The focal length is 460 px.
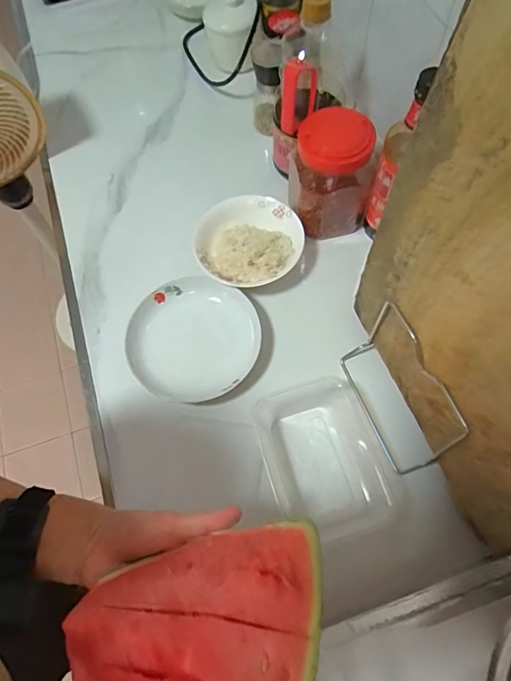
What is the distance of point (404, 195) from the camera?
38.6 cm

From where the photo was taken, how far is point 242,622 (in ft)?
0.901

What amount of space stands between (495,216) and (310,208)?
34.8 centimetres

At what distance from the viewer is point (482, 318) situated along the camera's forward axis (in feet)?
1.207

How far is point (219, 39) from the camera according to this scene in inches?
29.62

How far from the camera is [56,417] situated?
1320mm

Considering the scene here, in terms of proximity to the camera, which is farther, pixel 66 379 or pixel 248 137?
pixel 66 379

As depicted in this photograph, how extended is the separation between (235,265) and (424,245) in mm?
285

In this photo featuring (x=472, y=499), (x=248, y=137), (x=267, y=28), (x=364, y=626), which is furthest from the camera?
(x=248, y=137)

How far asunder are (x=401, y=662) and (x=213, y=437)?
283 millimetres

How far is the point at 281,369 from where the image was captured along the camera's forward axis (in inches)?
24.47

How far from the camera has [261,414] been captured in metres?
0.569

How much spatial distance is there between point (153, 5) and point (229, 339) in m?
0.673

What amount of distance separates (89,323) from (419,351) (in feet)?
1.413

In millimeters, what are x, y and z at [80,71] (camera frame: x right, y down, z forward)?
(-324, -497, 813)

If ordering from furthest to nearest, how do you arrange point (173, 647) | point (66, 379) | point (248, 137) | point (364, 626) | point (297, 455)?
1. point (66, 379)
2. point (248, 137)
3. point (297, 455)
4. point (364, 626)
5. point (173, 647)

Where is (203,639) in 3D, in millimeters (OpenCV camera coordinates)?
(-28, 160, 252)

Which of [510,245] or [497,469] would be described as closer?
[510,245]

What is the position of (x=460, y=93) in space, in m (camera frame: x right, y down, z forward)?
(0.128, -0.154, 0.279)

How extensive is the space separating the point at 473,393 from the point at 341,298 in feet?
0.784

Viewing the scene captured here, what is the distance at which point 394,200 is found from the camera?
1.327ft

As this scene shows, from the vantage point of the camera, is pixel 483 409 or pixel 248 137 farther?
pixel 248 137

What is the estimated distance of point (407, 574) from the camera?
0.471 m
